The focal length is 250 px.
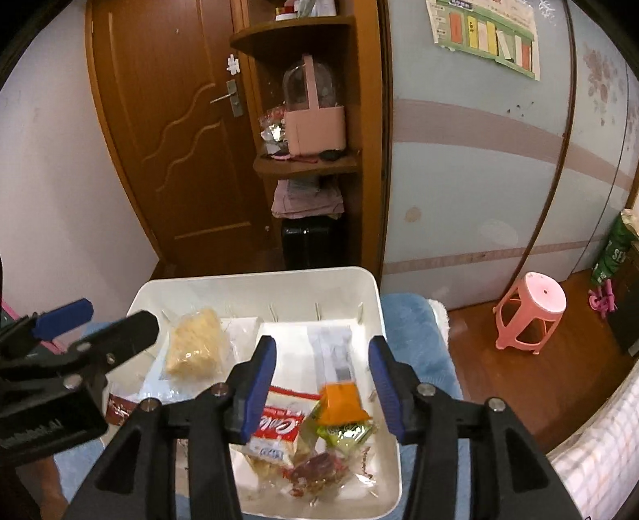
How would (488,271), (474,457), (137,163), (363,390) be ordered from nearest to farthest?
(474,457), (363,390), (488,271), (137,163)

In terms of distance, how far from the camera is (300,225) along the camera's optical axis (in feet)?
3.210

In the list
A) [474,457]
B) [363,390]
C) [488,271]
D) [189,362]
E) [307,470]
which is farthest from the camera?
[488,271]

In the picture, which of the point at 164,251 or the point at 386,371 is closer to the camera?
the point at 386,371

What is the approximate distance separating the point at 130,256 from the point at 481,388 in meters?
1.913

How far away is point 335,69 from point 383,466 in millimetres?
820

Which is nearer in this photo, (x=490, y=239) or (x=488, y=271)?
(x=490, y=239)

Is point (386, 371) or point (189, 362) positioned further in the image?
point (189, 362)

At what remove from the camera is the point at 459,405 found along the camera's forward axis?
0.211ft

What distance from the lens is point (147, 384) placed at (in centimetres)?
20.6

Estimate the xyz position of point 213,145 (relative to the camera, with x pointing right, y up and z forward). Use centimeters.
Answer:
(-52.9, 58.0, 107.1)

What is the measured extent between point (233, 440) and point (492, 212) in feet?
3.044

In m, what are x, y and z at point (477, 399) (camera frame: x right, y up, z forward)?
(0.642, -0.552, 0.739)

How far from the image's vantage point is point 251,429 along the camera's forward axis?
6.7 cm

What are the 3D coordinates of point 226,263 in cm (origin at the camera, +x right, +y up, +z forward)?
(-57.0, -1.9, 145.5)

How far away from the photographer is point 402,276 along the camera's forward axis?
2.879 ft

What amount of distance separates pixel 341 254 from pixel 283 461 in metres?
0.936

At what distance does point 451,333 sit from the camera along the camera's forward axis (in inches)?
38.85

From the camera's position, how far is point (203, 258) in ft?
4.963

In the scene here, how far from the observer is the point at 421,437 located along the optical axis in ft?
0.189

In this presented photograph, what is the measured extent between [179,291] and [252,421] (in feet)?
0.920

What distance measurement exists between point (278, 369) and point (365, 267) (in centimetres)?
57.5

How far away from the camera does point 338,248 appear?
103.6 cm
